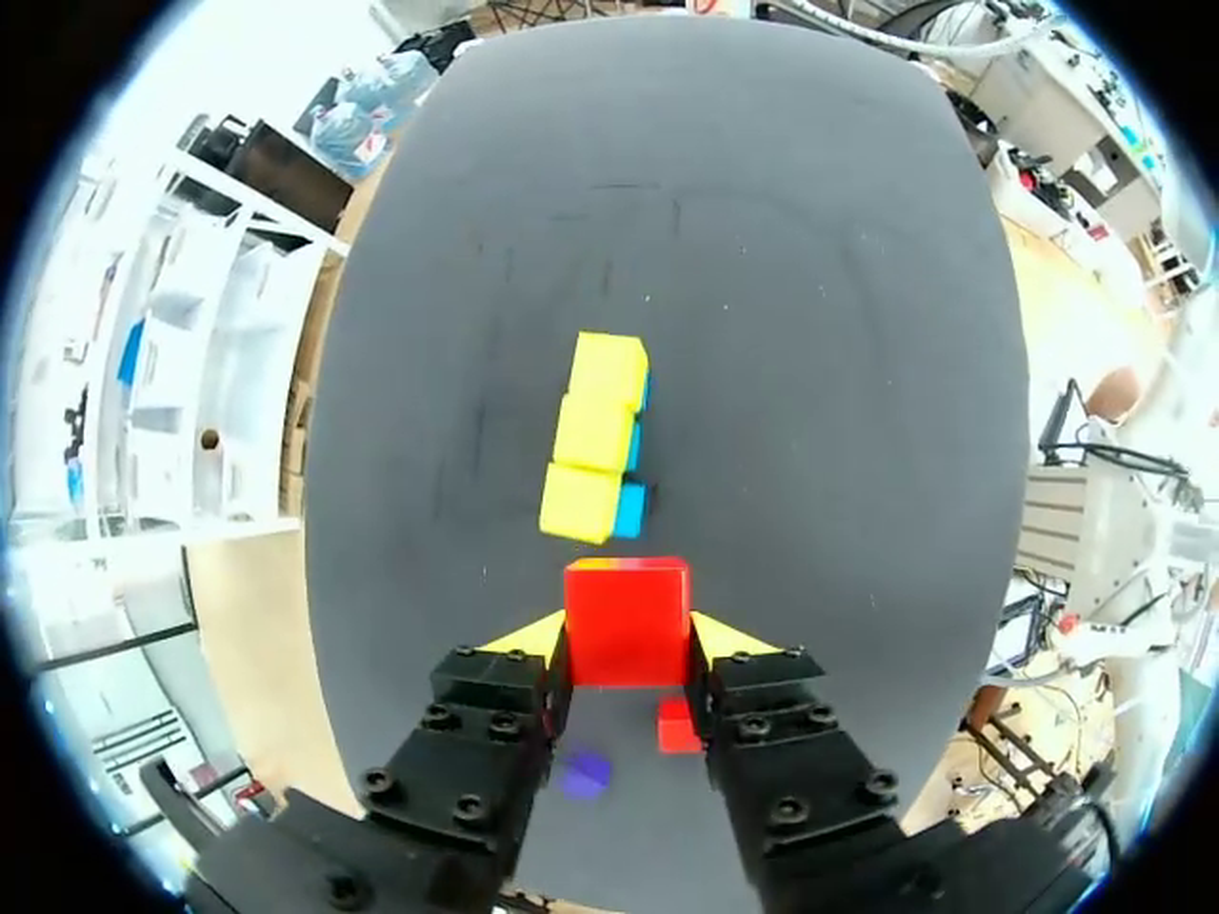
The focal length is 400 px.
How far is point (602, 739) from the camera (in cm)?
26.8
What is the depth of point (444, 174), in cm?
29.9
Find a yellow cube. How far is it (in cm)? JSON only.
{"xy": [578, 496], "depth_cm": 18.2}
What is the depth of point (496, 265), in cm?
28.6
